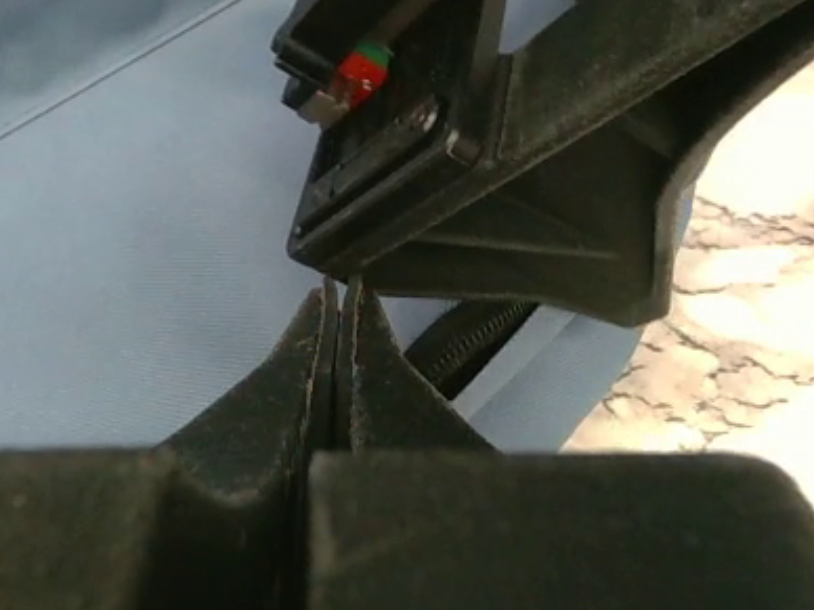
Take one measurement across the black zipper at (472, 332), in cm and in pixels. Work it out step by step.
Actual size: about 1.6 cm
Endpoints: (451, 311), (494, 354)
Size in pixels = sqrt((494 - 451)^2 + (354 - 311)^2) = 61 px
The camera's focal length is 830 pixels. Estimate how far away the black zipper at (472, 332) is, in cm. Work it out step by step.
Depth = focal length * actual size / size in pixels = 830 * 1.6 / 61 = 21.8 cm
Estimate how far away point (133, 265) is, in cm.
26.7
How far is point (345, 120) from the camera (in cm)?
14.8
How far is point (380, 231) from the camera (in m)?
0.13
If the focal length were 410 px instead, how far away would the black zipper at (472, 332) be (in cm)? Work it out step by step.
Depth = focal length * actual size / size in pixels = 410 * 1.6 / 61 = 10.8 cm
